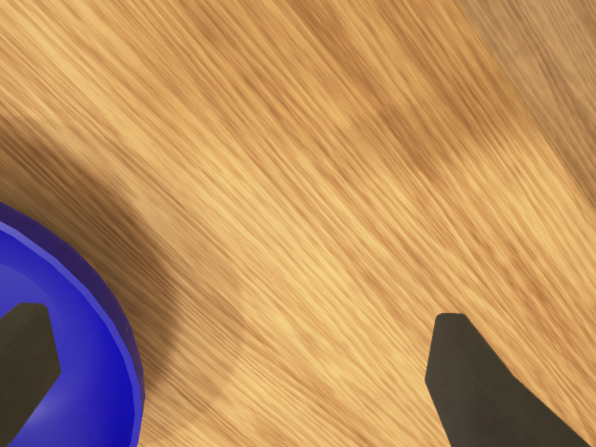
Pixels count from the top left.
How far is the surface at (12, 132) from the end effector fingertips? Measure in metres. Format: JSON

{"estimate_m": 0.151}

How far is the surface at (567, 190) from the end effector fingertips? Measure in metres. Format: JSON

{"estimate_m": 0.168}

